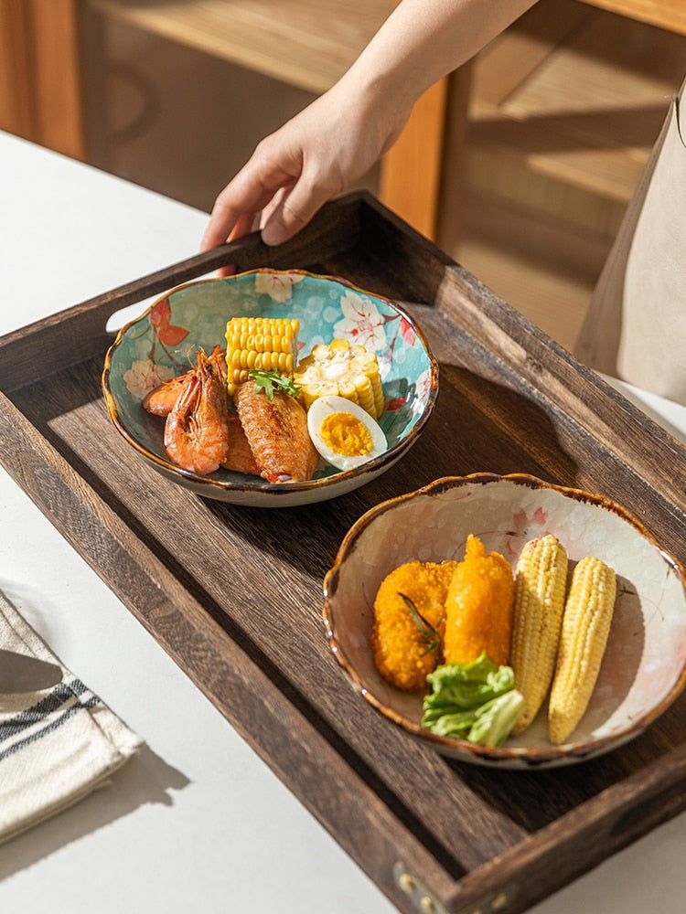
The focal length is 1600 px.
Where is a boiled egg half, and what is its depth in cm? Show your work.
Position in the image: (344, 432)
Edge pixels: (310, 406), (378, 456)
Size in the image = sqrt((378 - 310)**2 + (456 - 406)**2) = 84 px
True size ~ 5.3 cm
Depth = focal length * true size / size in the image = 1600 * 5.3 / 84 = 101.0 cm
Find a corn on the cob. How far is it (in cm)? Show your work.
Position in the image: (537, 620)
Edge pixels: (524, 729), (548, 534)
Size in the image = sqrt((548 - 524)**2 + (729 - 534)**2) = 196 px
True size ~ 10.9 cm
Depth = focal length * true size / size in the image = 1600 * 10.9 / 196 = 89.0 cm
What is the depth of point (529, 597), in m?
0.89
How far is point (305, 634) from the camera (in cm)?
92.3
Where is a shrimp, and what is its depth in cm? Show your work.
Position in the image: (200, 419)
Edge pixels: (193, 472), (215, 350)
Size in the image = sqrt((215 - 193)**2 + (472 - 350)**2) = 124 px
True size ~ 7.7 cm
Depth = focal length * true size / size in the image = 1600 * 7.7 / 124 = 99.4 cm
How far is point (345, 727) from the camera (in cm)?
87.6
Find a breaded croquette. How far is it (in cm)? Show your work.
Position in the image: (411, 622)
Edge pixels: (398, 687), (423, 562)
Size in the image = sqrt((423 - 398)**2 + (687 - 562)**2) = 127 px
True size ~ 7.0 cm
Depth = focal length * true size / size in the image = 1600 * 7.0 / 127 = 88.2 cm
